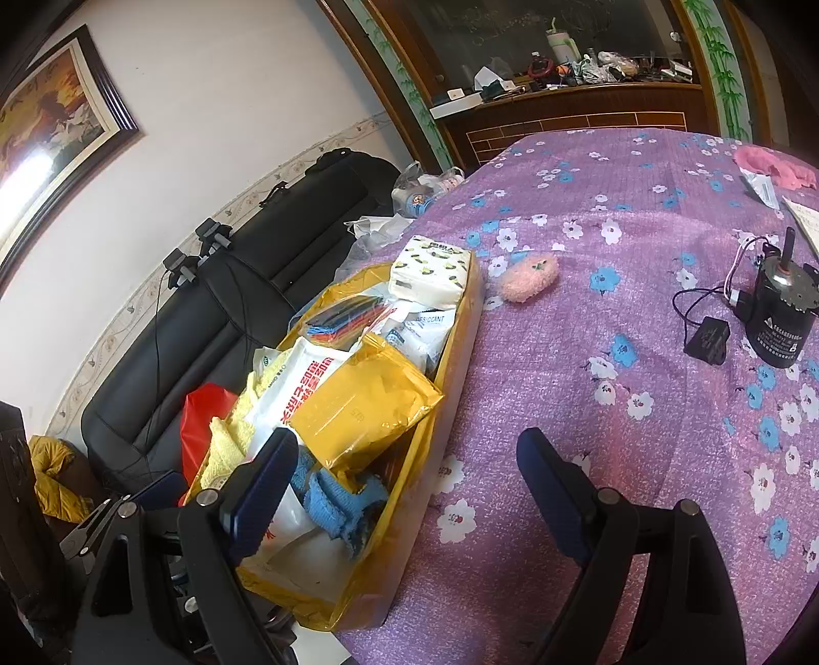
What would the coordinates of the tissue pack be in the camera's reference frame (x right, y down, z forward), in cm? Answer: (1.8, -5.4, 22.8)
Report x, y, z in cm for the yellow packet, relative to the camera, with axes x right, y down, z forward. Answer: (-2.3, 3.0, 15.7)
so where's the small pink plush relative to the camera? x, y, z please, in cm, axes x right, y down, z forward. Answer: (9.8, -5.3, 23.7)
